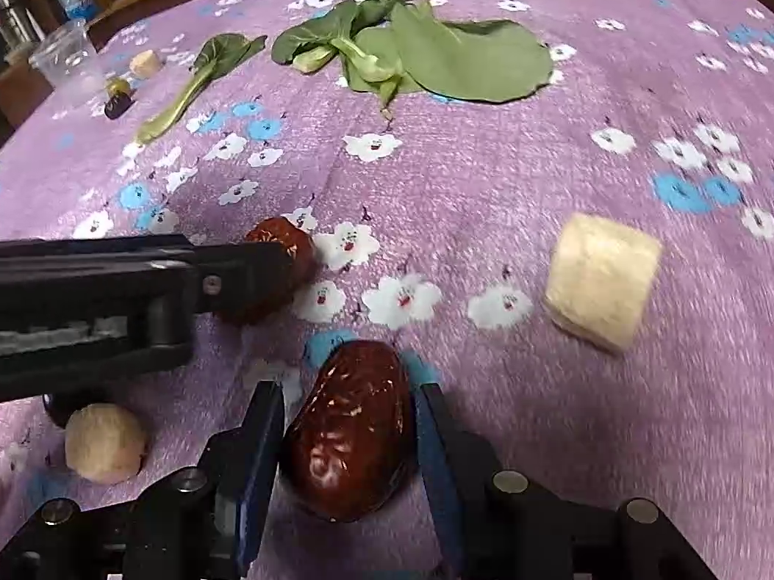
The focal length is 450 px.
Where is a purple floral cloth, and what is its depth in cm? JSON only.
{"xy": [654, 101], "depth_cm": 18.8}
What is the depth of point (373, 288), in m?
0.161
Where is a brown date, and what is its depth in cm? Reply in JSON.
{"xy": [348, 446], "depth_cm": 9.9}
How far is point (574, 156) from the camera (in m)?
0.176
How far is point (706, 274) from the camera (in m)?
0.125
